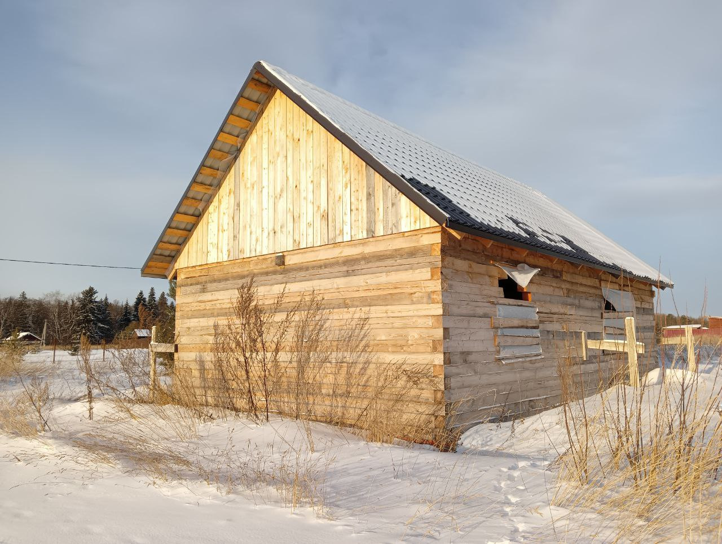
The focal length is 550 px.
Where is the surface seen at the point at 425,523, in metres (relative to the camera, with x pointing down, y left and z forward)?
(1.92, -0.49, 4.15)

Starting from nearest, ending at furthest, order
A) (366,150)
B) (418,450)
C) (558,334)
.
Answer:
1. (418,450)
2. (366,150)
3. (558,334)

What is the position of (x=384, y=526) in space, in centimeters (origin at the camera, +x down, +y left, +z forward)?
(191, -18, 410)

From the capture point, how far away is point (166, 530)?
4.00m

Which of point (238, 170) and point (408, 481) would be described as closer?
point (408, 481)

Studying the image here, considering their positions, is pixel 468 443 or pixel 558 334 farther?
pixel 558 334

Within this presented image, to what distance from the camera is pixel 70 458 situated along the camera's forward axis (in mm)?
6488

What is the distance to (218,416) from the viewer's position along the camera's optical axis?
9.28 metres

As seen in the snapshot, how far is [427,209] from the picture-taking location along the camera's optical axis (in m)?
7.84

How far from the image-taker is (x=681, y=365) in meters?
19.4

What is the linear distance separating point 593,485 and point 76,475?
5165 mm

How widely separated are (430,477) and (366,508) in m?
1.13

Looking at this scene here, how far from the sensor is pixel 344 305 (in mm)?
9367

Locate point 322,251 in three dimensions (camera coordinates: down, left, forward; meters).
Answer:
(-0.36, 0.69, 9.91)

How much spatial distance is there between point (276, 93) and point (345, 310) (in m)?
4.97

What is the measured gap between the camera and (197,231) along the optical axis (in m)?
12.7

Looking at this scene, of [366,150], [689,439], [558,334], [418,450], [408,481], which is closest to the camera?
[689,439]

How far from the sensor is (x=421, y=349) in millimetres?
8250

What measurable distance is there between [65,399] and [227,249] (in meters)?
7.20

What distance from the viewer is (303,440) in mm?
7094

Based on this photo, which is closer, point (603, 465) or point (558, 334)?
point (603, 465)

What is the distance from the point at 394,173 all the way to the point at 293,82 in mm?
3700

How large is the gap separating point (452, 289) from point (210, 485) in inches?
181
